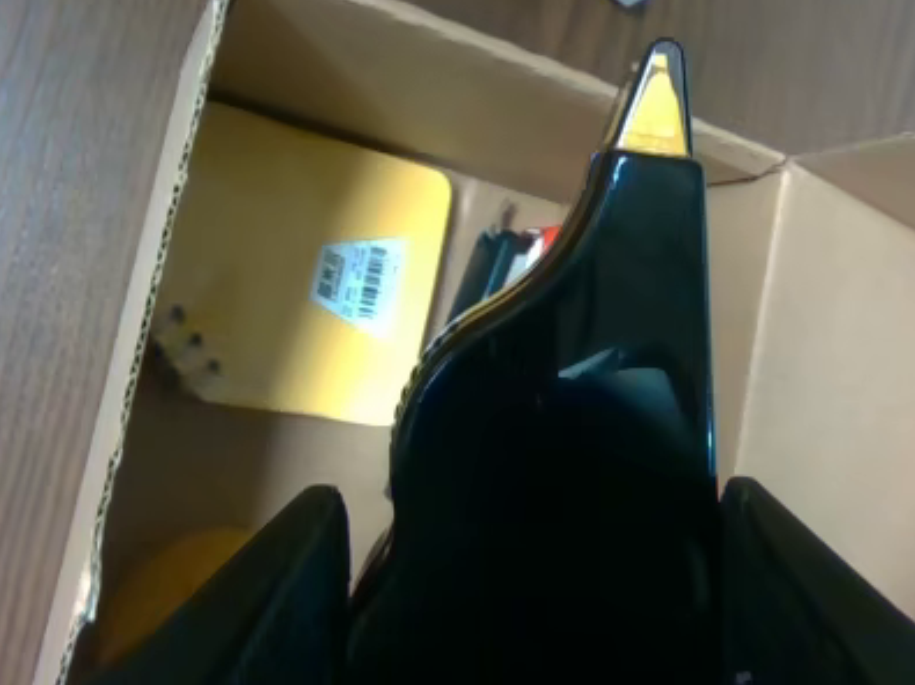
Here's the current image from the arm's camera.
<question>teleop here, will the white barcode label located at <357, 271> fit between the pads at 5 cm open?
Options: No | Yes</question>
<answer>Yes</answer>
